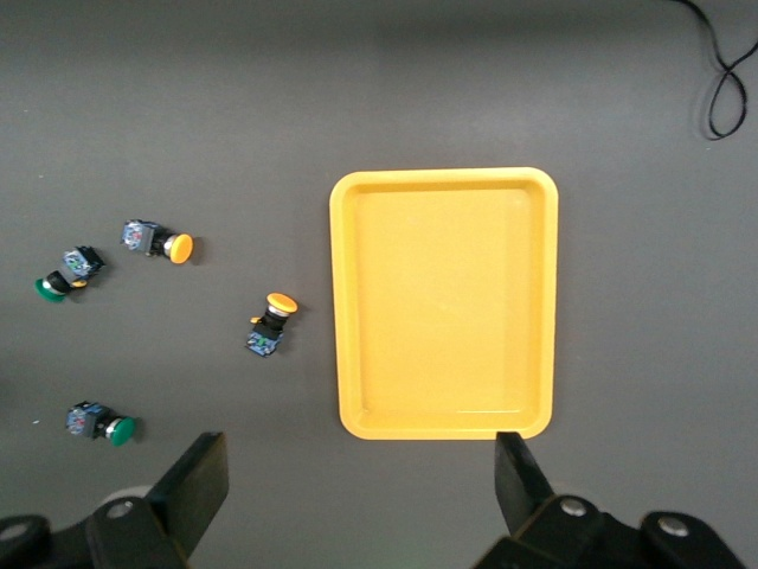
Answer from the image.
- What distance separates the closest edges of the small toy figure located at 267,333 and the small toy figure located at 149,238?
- 4.3 in
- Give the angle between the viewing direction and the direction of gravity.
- 9 deg
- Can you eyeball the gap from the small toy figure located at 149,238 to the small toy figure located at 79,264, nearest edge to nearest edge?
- 1.6 in
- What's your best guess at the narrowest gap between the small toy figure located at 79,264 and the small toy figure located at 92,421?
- 5.5 in
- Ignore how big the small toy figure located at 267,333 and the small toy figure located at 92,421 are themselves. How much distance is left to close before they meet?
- 7.8 in
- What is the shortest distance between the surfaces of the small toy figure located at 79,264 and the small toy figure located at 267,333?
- 7.9 in
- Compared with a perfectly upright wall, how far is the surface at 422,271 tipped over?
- 89 deg
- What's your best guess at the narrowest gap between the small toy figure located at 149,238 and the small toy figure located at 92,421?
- 8.7 in
